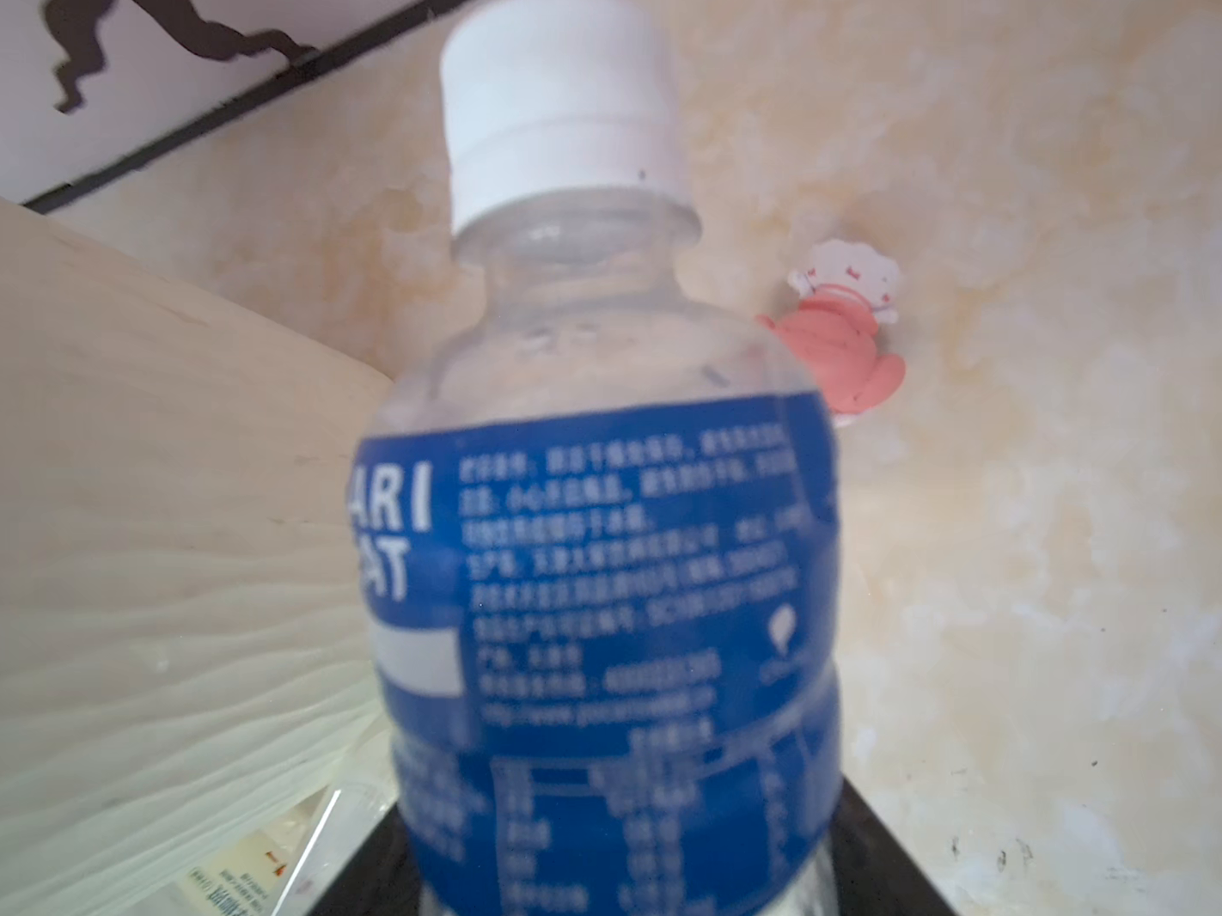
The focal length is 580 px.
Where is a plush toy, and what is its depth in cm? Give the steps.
Location: (843, 282)
Edge pixels: (804, 262), (898, 386)
Size in the image = sqrt((898 - 804)^2 + (386 - 262)^2) = 156 px
Actual size ≈ 5.6 cm
Distance from the camera = focal length * actual size / size in the image = 580 * 5.6 / 156 = 20.8 cm
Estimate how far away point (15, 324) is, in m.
0.136
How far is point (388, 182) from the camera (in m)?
0.328
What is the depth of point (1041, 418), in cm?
21.6
